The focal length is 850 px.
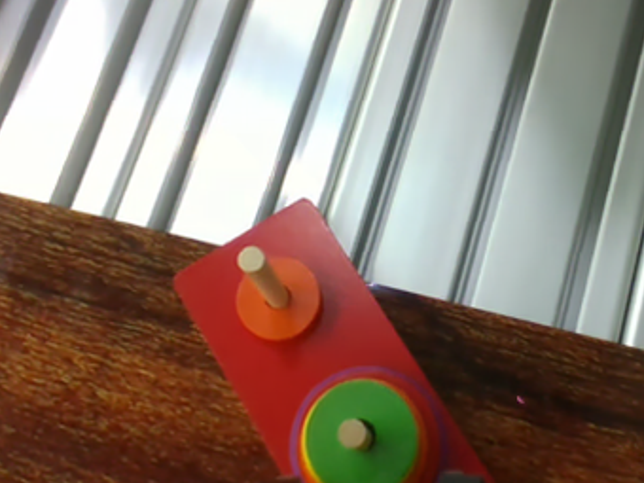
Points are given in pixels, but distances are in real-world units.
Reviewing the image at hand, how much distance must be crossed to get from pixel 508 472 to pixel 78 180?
19.9 centimetres

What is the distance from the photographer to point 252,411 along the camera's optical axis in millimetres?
300

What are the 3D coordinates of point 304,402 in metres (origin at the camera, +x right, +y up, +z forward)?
(-0.006, -0.055, 0.292)

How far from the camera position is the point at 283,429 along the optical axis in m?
0.30

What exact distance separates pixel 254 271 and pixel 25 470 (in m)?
0.13

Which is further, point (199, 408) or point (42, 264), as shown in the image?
point (42, 264)

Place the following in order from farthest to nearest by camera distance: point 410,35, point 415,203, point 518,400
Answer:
1. point 410,35
2. point 415,203
3. point 518,400

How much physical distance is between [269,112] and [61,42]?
9.3 centimetres

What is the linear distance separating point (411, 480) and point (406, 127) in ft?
0.47

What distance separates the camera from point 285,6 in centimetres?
35.9

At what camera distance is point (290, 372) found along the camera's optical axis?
30.1 cm

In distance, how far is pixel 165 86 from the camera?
0.35 metres

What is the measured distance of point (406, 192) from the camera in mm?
330

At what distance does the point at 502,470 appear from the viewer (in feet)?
0.97

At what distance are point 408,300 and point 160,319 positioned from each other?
0.304 feet

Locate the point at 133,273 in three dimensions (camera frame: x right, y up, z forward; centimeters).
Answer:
(-7.1, -1.2, 33.0)

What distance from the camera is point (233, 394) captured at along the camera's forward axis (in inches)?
12.36

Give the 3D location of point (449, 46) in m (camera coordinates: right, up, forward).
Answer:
(0.052, 0.079, 0.346)

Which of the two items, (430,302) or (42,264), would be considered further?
(42,264)

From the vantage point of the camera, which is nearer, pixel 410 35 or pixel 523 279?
pixel 523 279

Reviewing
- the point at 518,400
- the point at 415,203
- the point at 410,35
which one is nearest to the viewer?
the point at 518,400

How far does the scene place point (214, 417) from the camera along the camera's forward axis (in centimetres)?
31.2

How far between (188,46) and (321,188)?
84 mm
